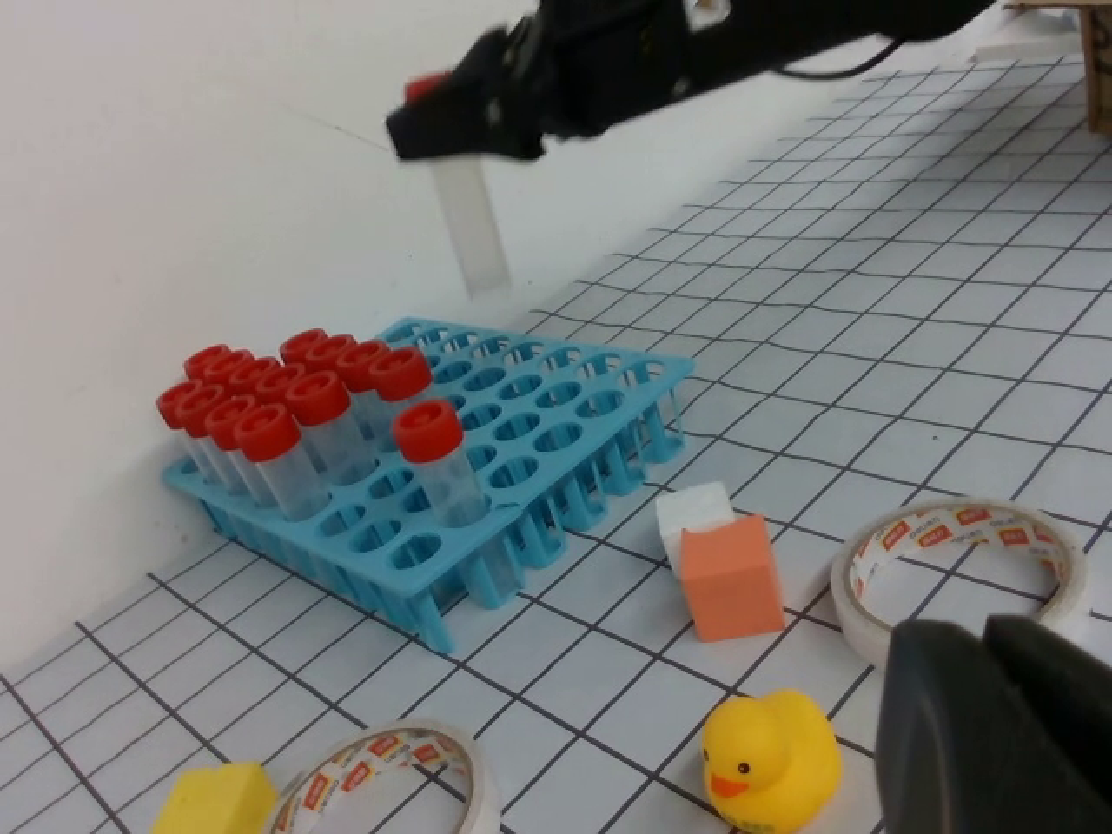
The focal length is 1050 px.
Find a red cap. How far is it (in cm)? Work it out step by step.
Location: (426, 430)
Opposite edges: (398, 446), (457, 417)
Size in the image = √((457 − 398)² + (446 − 417)²) = 66 px
Physical size ≈ 2.8 cm
Distance = focal length × physical size ÷ size in the image = 1050 × 2.8 ÷ 66 = 44.5 cm
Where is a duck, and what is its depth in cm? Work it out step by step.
Location: (770, 747)
Opposite edges: (705, 776), (838, 752)
Size in the image = √((838 − 705)² + (776 − 752)²) = 135 px
Physical size ≈ 4.6 cm
Distance = focal length × physical size ÷ size in the image = 1050 × 4.6 ÷ 135 = 35.8 cm
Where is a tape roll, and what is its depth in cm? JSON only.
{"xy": [925, 525], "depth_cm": 43.9}
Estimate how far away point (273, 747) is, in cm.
46.4
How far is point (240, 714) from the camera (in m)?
0.492
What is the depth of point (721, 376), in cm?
62.0
